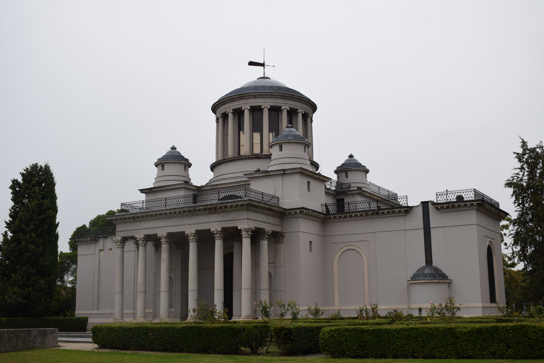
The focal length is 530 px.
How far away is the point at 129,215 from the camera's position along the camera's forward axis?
34500 mm

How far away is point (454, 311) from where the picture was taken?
2567cm

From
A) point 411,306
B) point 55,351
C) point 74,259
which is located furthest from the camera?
point 74,259

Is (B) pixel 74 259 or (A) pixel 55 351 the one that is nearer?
(A) pixel 55 351

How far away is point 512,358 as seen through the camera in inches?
608

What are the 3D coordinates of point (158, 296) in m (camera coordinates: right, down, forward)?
(-7.85, 7.96, 36.84)

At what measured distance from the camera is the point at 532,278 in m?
38.4

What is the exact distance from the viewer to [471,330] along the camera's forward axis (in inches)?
641

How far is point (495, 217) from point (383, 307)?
31.1ft

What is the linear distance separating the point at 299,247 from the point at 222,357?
14.7m

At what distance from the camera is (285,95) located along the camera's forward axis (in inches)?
1581

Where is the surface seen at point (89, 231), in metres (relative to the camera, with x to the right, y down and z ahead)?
(-15.19, 4.12, 44.34)

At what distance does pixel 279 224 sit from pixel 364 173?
456 inches

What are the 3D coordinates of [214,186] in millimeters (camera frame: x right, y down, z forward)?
(-4120, 329, 38312)

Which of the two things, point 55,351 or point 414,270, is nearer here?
point 55,351

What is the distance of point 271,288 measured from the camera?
34000 mm

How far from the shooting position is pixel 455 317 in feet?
78.8

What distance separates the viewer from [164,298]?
32906 millimetres

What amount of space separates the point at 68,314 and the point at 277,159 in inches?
969

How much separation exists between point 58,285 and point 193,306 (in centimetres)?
5087

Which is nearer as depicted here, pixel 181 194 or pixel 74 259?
pixel 181 194

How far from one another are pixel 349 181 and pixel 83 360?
27.7m

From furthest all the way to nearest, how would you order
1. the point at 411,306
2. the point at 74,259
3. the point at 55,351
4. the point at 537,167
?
the point at 74,259 → the point at 537,167 → the point at 411,306 → the point at 55,351
